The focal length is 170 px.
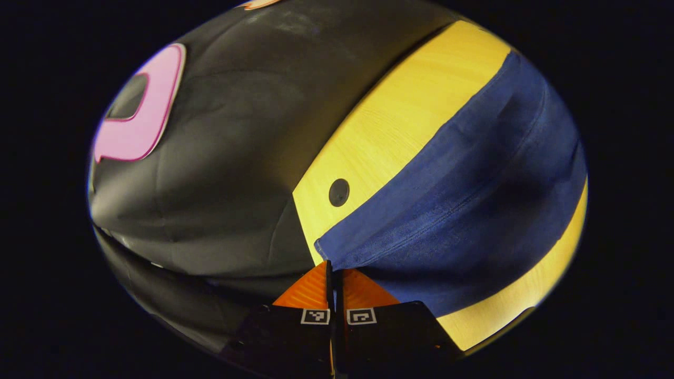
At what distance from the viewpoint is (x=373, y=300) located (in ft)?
0.239

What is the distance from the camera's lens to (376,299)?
0.074 m

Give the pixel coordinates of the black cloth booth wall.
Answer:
(226, 158)

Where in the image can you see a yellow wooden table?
(400,116)

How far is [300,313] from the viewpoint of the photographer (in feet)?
0.191
